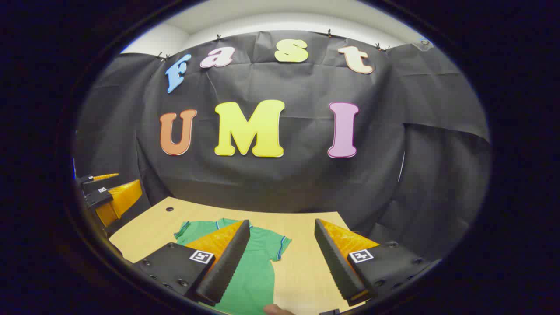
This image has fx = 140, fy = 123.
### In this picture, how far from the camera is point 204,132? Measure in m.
0.661 m.

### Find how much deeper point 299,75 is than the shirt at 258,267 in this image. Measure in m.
0.228 m.

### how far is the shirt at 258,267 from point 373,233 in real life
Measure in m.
0.829 m.

